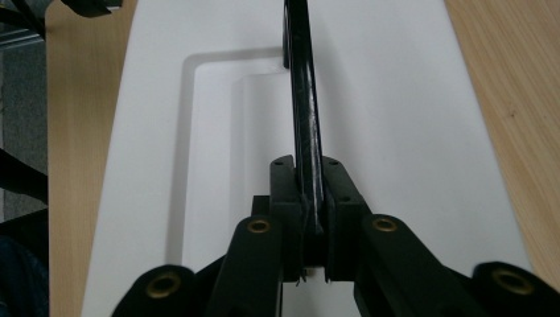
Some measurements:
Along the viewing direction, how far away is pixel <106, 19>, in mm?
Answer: 356 mm
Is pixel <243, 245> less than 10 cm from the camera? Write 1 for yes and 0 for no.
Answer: 1
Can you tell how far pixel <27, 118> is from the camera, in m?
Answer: 1.130 m
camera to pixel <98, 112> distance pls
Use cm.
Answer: 31.5 cm
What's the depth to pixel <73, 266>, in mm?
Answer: 266 mm
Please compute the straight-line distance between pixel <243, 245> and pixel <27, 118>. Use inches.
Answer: 57.8 in
